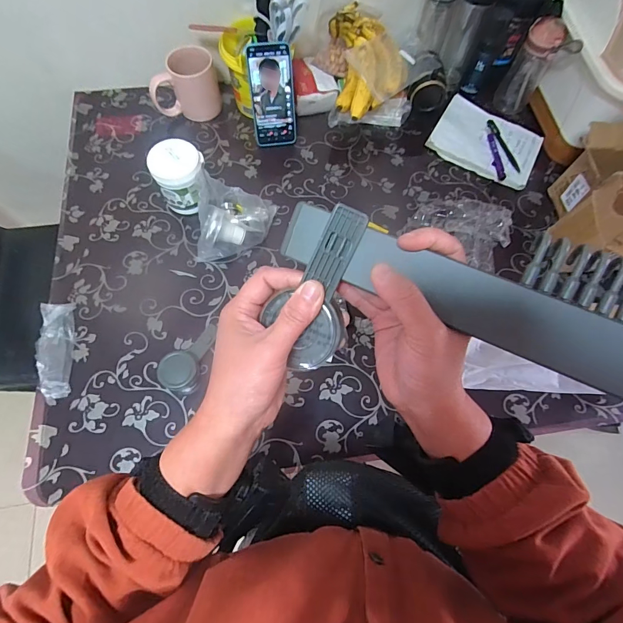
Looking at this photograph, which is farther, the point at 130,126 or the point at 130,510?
the point at 130,126

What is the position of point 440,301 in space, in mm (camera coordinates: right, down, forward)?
(82, -7, 235)

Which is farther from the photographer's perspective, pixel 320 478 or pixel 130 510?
pixel 320 478

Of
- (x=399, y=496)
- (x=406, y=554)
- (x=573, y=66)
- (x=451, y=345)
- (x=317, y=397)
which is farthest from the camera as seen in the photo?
(x=573, y=66)

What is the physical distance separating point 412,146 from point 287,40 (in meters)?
0.305

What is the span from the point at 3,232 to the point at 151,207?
1.852ft

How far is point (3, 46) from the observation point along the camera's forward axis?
2.874 ft

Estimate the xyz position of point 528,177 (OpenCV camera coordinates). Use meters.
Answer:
(0.419, -0.259, 0.716)

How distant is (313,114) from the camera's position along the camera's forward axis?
783 millimetres

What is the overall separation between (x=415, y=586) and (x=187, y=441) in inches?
7.46

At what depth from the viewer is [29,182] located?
105.1 centimetres

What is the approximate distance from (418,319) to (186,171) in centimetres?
52.4

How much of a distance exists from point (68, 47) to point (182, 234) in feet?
2.312

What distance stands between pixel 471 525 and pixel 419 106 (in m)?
0.772

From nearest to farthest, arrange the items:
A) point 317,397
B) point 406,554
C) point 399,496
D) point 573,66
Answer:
point 406,554 → point 399,496 → point 317,397 → point 573,66

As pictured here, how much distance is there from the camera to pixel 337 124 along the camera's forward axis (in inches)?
30.51

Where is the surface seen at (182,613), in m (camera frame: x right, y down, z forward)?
(-0.077, 0.181, 0.221)

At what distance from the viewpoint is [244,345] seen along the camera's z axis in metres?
0.242

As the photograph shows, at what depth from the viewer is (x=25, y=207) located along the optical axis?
1071mm

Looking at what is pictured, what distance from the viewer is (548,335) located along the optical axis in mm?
219

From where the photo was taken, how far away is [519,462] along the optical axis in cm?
24.0

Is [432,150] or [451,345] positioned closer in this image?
[451,345]

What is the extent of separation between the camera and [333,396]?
57.7 cm
